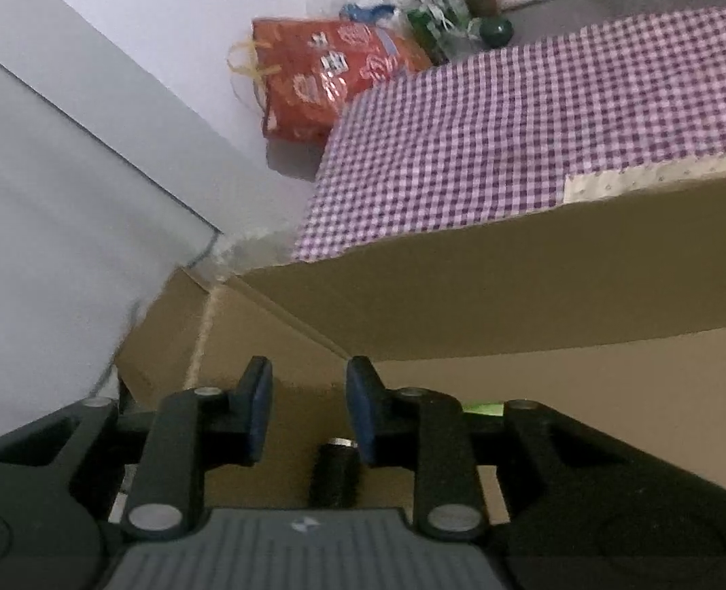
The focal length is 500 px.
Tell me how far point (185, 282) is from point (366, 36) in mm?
742

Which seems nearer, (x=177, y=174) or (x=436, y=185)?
(x=436, y=185)

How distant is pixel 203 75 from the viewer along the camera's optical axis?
3.034ft

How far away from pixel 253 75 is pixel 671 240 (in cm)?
103.5

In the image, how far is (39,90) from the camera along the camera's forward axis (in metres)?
0.869

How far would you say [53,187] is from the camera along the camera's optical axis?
0.969 m

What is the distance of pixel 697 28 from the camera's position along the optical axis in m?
0.285

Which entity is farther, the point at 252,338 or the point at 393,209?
the point at 393,209

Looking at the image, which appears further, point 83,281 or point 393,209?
point 83,281

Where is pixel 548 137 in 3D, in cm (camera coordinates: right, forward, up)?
(13.7, 33.7, 11.1)

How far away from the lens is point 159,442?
2.95 inches

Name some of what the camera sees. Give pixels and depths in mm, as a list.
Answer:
- dark cylinder [333,476]: 280 mm
- box [502,276]: 221 mm

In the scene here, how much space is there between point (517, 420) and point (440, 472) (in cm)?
2.3

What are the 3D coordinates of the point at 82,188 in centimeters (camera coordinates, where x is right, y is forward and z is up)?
(-65.4, 103.0, 24.4)

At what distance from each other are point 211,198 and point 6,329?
0.585 metres

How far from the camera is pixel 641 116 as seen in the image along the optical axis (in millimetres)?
295

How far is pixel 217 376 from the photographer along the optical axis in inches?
9.55

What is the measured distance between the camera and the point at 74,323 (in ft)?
3.441
